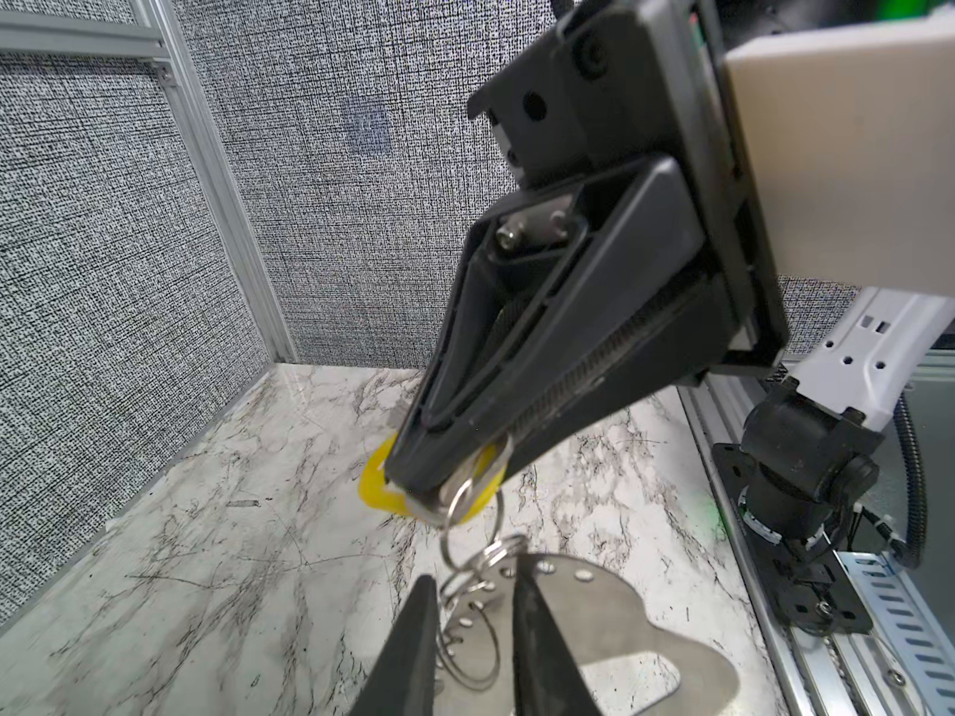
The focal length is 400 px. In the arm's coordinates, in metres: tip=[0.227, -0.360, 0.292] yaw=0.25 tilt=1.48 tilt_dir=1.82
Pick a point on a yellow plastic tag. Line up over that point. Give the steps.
Yellow plastic tag: at (377, 487)
Spot straight below the gripper: (467, 599)
Gap right in the picture ≈ -0.020 m
Gap up in the picture ≈ 0.016 m
Picture right, in the arm's axes = (cos(yaw), sin(yaw)) = (cos(0.25), sin(0.25)) = (0.969, 0.247)
Picture up, in the arm's axes = (-sin(yaw), cos(yaw)) = (-0.247, 0.969)
Move = gap right · picture right + gap up · picture up = -0.020 · (0.969, 0.247) + 0.016 · (-0.247, 0.969) = (-0.023, 0.011) m
Target = tip + move = (0.227, -0.360) + (-0.023, 0.011) = (0.204, -0.349) m
Length of the move = √((-0.023)² + 0.011²) = 0.025 m
Lined up before moving (within 0.02 m)? 0.025 ≥ 0.02, so no
